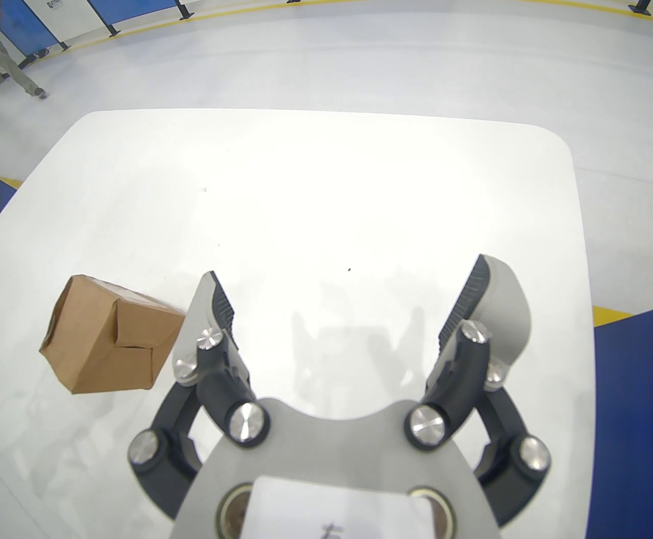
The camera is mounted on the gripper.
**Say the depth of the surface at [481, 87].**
1318 mm

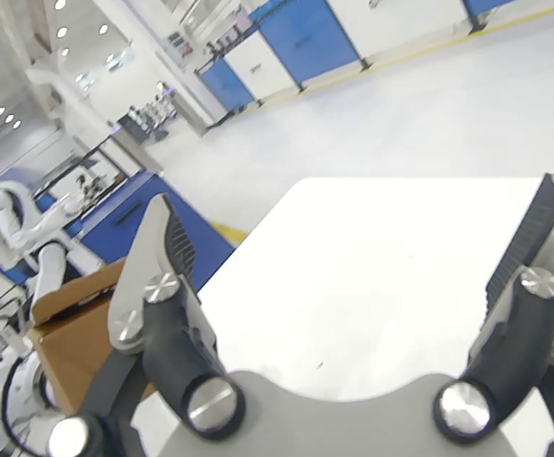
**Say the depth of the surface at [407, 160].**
1905 mm

